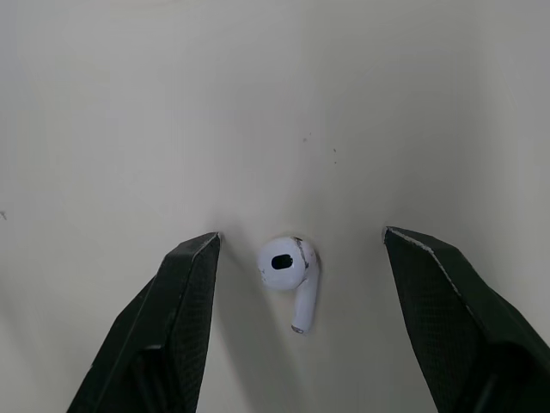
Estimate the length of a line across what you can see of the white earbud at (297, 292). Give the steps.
Actual span ≈ 3.0 cm
Edges: (279, 238), (310, 329)
Apparent span = √((310 − 279)² + (329 − 238)²) = 96 px
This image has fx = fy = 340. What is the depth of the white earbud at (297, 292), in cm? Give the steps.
Depth = focal length × actual span / apparent span = 340 × 3.0 / 96 = 10.6 cm
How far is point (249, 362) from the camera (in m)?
0.109
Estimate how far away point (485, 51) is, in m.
0.087
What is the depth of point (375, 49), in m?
0.089
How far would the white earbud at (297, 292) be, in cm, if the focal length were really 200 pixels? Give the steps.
Depth = focal length × actual span / apparent span = 200 × 3.0 / 96 = 6.2 cm
